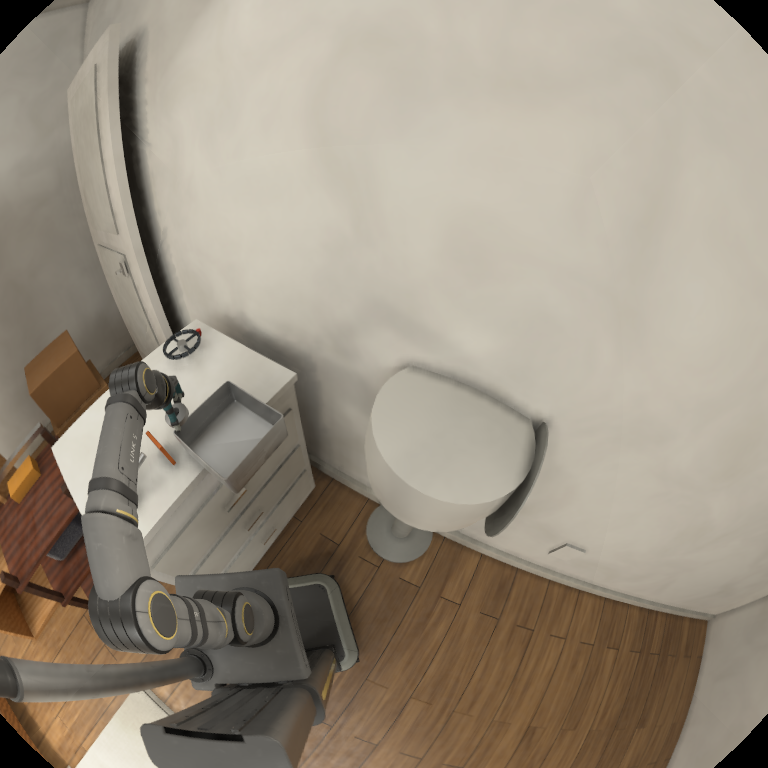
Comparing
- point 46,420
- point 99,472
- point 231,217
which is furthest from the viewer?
point 46,420

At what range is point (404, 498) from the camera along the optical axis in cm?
66.7

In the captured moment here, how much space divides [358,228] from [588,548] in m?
1.537

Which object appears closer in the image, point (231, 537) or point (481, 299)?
point (481, 299)

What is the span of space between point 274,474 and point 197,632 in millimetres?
854

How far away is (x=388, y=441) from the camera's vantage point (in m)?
0.688

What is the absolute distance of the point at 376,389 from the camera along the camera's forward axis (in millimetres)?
1025

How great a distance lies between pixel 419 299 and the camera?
0.720 metres

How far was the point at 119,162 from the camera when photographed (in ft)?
2.221

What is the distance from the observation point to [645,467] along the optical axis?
2.124 ft

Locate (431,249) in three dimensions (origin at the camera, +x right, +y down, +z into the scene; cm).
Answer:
(10.4, -29.5, 61.9)

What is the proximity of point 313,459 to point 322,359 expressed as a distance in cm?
82.7

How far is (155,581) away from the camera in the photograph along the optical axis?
214 mm

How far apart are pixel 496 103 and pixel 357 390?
944 mm

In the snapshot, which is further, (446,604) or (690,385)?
(446,604)

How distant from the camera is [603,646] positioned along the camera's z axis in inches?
38.83

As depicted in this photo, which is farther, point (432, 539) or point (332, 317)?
point (432, 539)

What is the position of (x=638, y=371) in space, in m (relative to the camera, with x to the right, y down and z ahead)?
(0.579, -0.028, 0.524)

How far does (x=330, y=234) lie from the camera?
71.3 centimetres

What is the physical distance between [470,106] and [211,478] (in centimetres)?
107.0

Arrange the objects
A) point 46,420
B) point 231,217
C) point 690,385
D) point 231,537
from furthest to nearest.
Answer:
point 46,420
point 231,537
point 231,217
point 690,385

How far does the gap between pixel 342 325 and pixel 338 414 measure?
46.6cm

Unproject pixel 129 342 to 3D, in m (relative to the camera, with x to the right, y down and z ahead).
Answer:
(-2.353, -0.384, 2.114)
